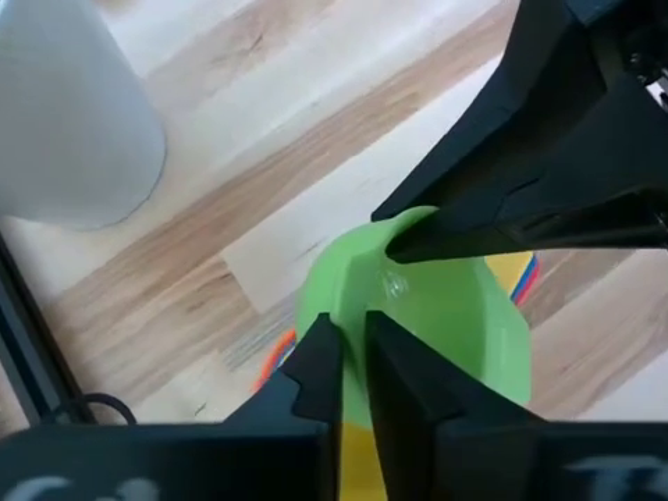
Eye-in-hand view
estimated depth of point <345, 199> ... 0.246 metres
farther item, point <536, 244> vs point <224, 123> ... Point <224, 123>
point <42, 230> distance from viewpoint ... 0.254 metres
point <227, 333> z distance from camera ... 0.235 metres
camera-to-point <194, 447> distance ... 0.034 metres
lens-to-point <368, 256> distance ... 0.125 metres
